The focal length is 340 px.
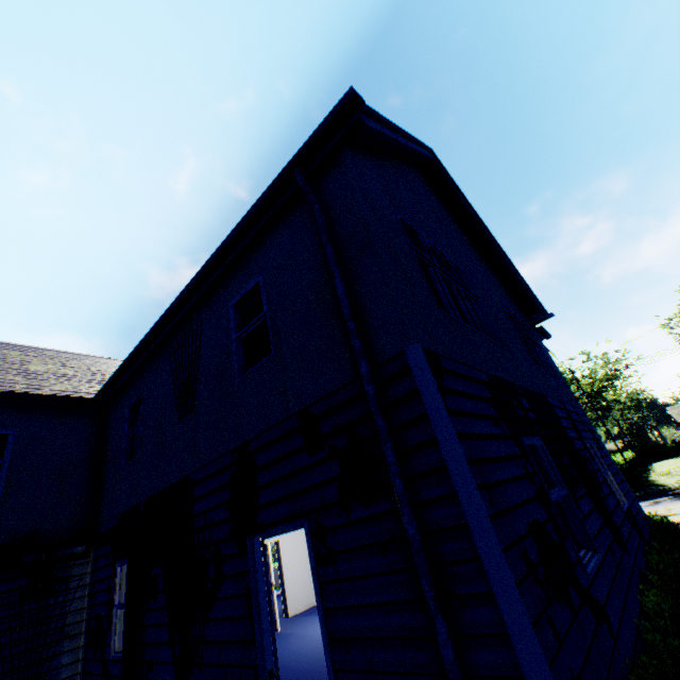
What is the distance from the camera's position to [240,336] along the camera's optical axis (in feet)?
19.1

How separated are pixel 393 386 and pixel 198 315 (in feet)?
16.9

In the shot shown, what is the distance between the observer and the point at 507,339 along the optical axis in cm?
728

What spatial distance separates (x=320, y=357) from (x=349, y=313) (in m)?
0.73

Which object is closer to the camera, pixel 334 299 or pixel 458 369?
pixel 458 369

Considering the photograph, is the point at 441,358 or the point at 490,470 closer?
the point at 490,470

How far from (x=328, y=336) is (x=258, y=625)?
355 centimetres

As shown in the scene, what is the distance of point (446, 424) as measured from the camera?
3033mm

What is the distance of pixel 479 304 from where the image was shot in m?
7.19

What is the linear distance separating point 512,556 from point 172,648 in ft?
18.0

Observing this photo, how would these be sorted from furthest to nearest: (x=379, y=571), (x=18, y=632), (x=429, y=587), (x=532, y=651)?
(x=18, y=632), (x=379, y=571), (x=429, y=587), (x=532, y=651)

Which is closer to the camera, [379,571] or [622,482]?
[379,571]

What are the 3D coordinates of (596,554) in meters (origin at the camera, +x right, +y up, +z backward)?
(3.35, -2.79, -4.44)

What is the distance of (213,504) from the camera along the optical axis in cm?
527

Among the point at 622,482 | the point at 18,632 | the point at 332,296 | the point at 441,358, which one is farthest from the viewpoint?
the point at 622,482

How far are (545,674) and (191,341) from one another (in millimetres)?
6896

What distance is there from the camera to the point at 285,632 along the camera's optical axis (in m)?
9.23

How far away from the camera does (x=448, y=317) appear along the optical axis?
486 cm

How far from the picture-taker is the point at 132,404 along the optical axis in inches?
342

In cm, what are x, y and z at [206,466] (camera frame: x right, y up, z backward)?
(-220, -210, -562)

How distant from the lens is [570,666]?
255 cm

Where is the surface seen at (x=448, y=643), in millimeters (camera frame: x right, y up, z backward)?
(818, -2278, -2553)

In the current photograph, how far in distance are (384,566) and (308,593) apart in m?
11.2
